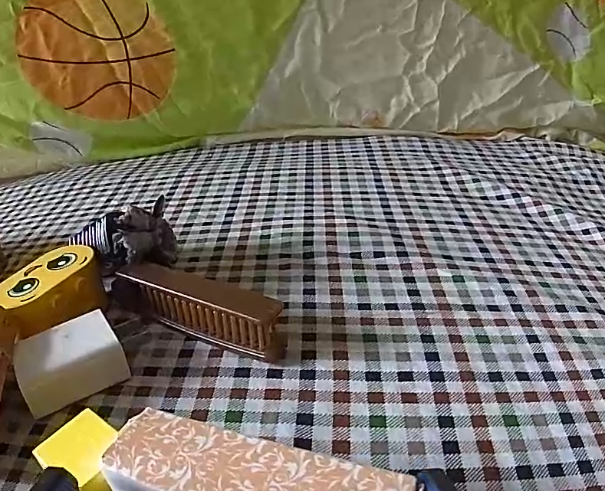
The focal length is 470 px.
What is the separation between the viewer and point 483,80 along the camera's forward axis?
44.3 cm

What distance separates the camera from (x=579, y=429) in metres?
0.154

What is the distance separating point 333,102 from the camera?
45.2 cm

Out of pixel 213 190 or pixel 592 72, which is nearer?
pixel 213 190

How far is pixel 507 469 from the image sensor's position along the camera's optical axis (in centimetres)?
14.1

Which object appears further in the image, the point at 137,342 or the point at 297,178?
the point at 297,178

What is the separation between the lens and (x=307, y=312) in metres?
0.226

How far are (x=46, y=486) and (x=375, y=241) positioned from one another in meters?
0.230

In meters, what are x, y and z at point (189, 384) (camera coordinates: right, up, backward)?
(-0.046, -0.056, -0.183)

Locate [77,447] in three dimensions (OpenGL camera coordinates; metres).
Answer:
(-0.067, -0.059, -0.119)

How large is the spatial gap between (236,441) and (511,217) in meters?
0.283

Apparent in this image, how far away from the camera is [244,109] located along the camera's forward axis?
445 millimetres

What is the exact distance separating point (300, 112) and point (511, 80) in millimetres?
227

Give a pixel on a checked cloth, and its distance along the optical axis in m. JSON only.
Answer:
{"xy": [505, 315], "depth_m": 0.220}

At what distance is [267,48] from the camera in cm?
41.7

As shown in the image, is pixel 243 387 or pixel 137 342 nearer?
pixel 243 387

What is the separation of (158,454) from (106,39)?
0.406 metres

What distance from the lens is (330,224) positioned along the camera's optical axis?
0.305 meters
